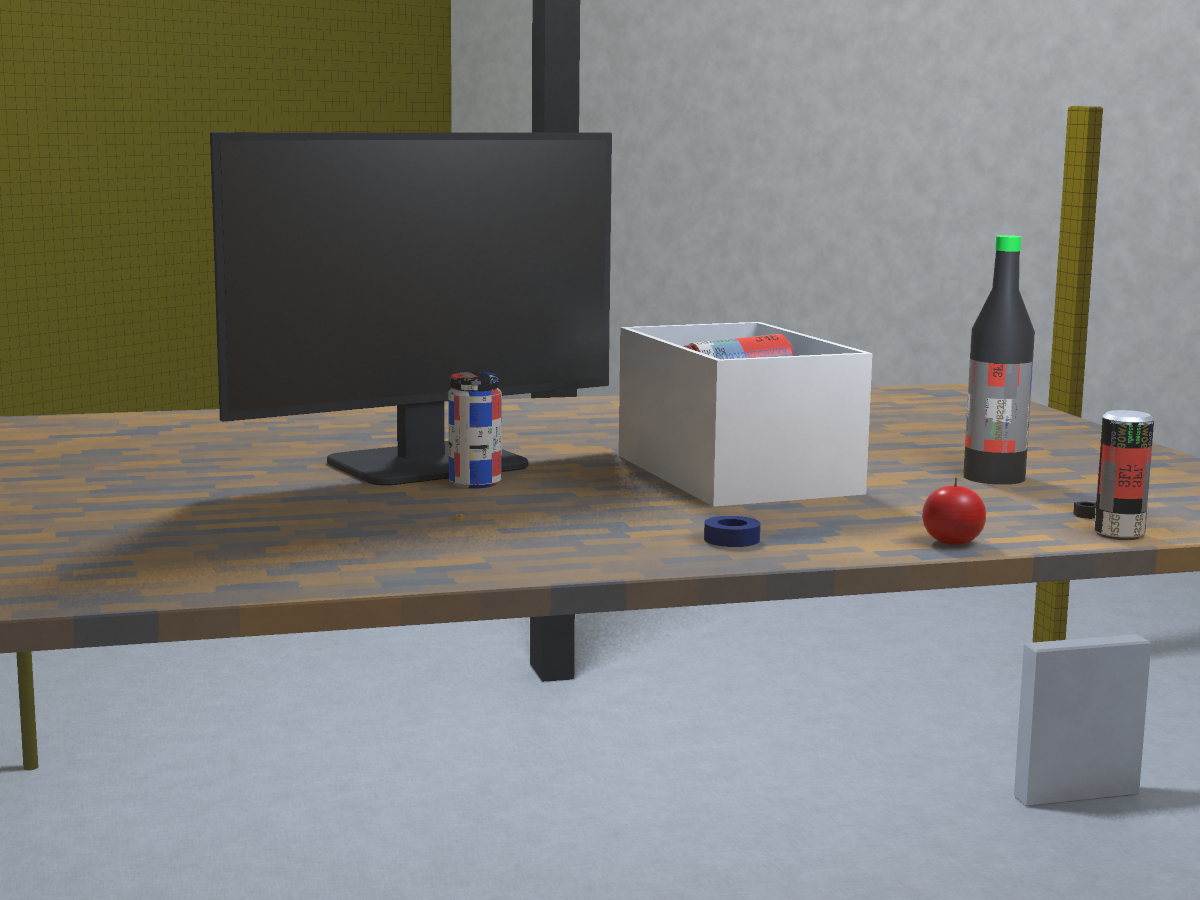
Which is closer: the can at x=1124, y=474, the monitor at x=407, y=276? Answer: the can
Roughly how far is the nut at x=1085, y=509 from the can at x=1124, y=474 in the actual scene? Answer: 0.12 metres
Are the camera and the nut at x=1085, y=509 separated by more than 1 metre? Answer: yes
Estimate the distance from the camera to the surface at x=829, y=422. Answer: 1.97 metres
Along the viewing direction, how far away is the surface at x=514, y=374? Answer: 2.18 metres
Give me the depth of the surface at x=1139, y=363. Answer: 5.23 metres
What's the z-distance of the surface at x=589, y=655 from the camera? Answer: 4.02 metres
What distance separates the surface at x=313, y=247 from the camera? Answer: 2.00 metres
